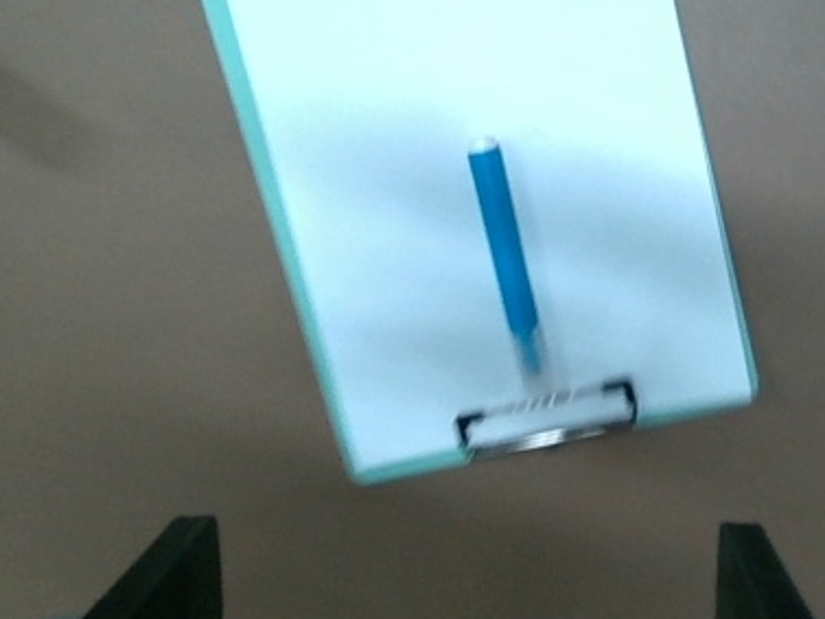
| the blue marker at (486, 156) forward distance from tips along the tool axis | 10 inches |
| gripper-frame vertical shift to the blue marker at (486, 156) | up by 3 inches |
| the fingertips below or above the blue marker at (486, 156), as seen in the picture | below |
